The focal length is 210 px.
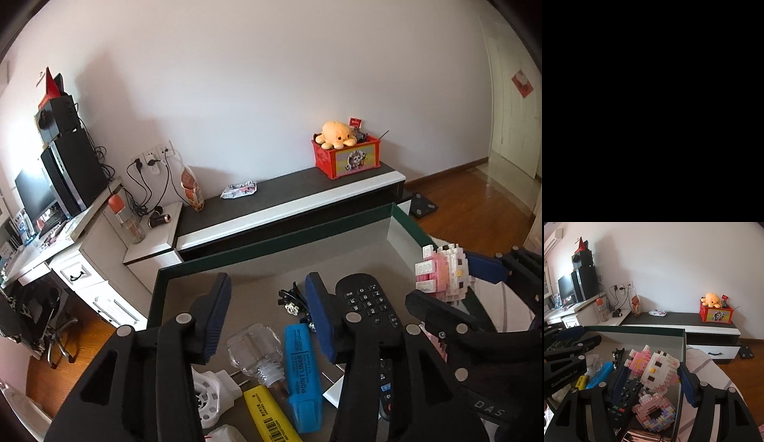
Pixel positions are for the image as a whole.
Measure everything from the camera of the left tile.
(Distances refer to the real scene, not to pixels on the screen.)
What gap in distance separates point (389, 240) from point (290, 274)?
13.2cm

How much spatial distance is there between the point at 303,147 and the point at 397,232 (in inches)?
38.83

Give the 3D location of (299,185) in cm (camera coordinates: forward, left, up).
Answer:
(101.7, -16.8, 18.7)

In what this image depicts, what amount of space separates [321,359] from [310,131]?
1106 mm

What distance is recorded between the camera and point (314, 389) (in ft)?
0.391

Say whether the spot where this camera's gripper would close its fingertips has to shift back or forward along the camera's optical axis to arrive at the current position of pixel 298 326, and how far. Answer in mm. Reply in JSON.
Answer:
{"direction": "forward", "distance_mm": 41}

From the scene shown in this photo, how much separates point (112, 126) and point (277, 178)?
0.966 metres

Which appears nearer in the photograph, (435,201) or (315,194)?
(315,194)

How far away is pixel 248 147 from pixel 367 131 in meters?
0.745

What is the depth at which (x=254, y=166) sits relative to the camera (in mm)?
1099

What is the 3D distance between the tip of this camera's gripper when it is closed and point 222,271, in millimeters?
100

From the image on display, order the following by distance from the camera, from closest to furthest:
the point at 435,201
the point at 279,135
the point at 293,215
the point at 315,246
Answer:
1. the point at 315,246
2. the point at 293,215
3. the point at 279,135
4. the point at 435,201

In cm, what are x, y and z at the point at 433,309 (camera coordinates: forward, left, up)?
(8.2, -9.4, -4.8)

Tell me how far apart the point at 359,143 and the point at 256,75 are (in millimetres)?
626

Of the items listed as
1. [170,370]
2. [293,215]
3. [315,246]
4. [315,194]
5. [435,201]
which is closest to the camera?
[170,370]

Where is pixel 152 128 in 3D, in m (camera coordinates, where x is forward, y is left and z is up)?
(0.862, 0.574, 0.479)

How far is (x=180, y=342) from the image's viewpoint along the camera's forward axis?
6.1 cm

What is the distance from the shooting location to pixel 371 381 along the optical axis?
0.042 m

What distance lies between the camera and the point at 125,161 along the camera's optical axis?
0.908 metres

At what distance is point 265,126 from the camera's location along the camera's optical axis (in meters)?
0.990

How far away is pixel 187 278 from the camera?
8.46 inches

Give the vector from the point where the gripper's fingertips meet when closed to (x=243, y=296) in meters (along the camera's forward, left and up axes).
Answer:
(0.091, 0.025, -0.046)

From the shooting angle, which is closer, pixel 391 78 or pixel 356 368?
pixel 356 368

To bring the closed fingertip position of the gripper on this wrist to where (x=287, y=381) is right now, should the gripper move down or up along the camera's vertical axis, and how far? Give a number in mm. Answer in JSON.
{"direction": "down", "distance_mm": 91}

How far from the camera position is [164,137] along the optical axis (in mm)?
907

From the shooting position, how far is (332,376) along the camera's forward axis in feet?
0.438

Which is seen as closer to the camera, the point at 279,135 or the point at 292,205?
the point at 292,205
